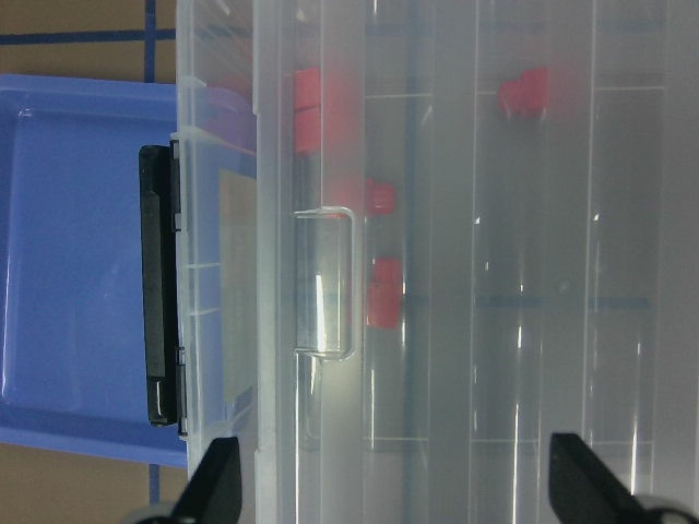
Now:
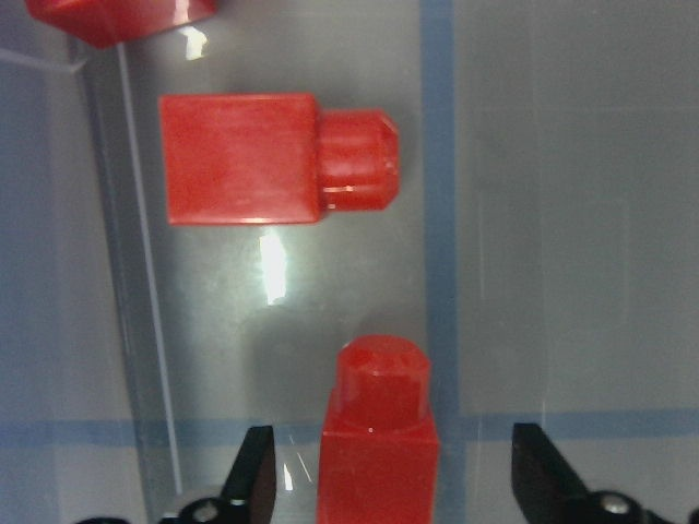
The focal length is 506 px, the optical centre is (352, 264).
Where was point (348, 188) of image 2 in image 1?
[379, 205]
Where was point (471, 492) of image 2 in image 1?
[419, 326]
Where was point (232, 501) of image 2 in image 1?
on the gripper
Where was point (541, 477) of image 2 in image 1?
on the gripper
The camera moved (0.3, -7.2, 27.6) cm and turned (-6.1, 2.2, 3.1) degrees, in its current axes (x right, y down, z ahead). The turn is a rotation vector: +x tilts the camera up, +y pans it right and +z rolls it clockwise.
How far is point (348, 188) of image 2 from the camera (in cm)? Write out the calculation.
In image 1: (379, 205)
Lens distortion: small
With the camera's turn undone = (379, 205) rotated by (6.1, -2.2, -3.1) degrees = (355, 149)
Disparity in y = 149 - 188 = -39 px
Pixels from centre = 149 - 264 = -115 px
Depth = (focal length · move down - pixels from centre · move ahead) / disparity = (506 · (-7.2) - (-115) · 27.6) / (-39) = (-3643.2 - (-3174)) / (-39) = -469.2 / (-39) = 12.0 cm
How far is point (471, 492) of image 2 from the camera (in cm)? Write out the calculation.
In image 1: (419, 326)
Lens distortion: small
With the camera's turn undone = (419, 326) rotated by (6.1, -2.2, -3.1) degrees = (401, 269)
Disparity in y = 269 - 492 = -223 px
Pixels from centre = 269 - 264 = 5 px
Depth = (focal length · move down - pixels from centre · move ahead) / disparity = (506 · (-7.2) - 5 · 27.6) / (-223) = (-3643.2 - 138) / (-223) = -3781.2 / (-223) = 17.0 cm
